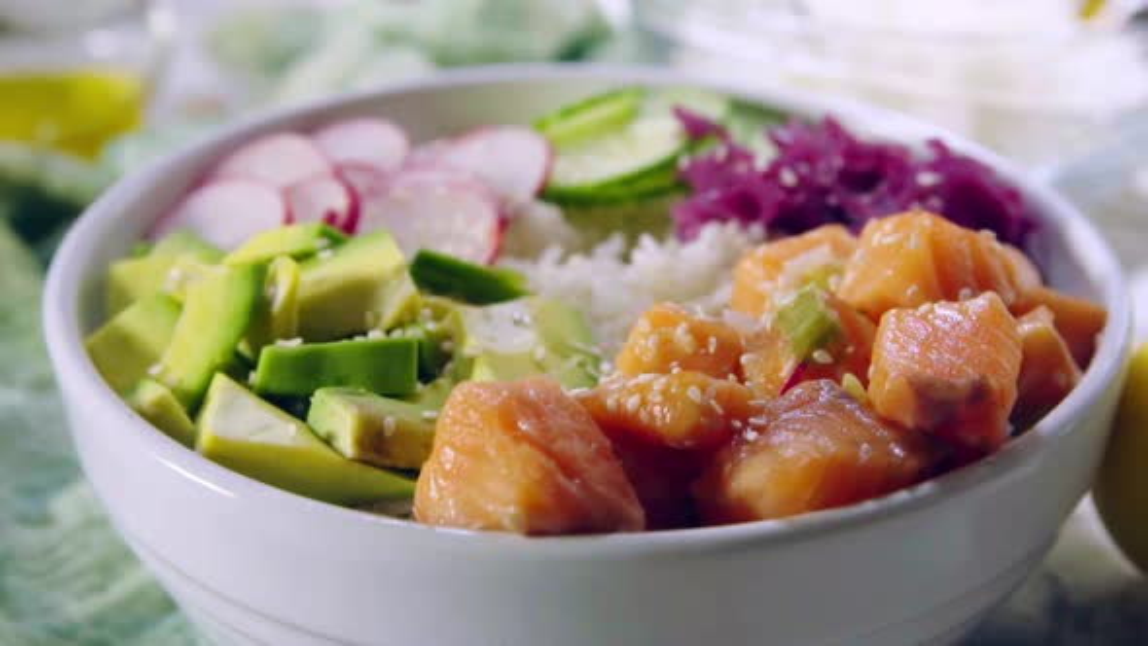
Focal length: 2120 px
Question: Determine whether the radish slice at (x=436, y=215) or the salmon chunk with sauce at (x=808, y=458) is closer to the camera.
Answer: the salmon chunk with sauce

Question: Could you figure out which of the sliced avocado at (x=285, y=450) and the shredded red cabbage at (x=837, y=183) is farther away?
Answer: the shredded red cabbage

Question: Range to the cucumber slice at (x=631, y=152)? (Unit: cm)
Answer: 38.7 cm

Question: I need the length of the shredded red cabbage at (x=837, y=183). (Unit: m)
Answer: 0.058 m

